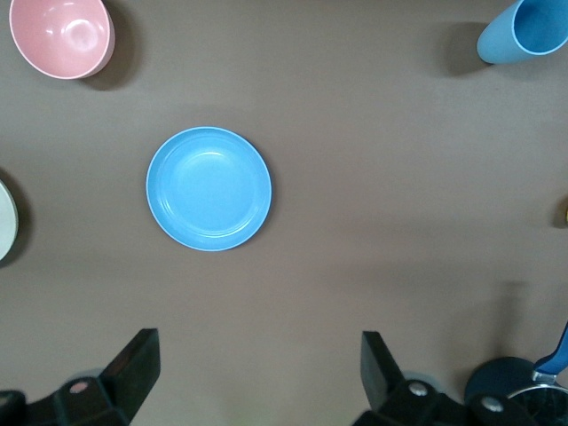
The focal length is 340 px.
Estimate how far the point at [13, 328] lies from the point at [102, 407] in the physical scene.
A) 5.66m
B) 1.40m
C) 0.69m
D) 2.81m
C)
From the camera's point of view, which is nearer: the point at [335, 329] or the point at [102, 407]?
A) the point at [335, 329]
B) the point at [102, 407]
B)
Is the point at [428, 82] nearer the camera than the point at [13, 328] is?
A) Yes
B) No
A)
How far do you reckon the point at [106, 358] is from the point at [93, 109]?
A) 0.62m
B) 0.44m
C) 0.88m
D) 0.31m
B)
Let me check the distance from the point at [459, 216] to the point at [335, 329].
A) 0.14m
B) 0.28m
B)
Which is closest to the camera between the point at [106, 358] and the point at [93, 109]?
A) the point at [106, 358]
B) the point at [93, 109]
B)
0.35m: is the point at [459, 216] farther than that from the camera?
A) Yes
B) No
A)
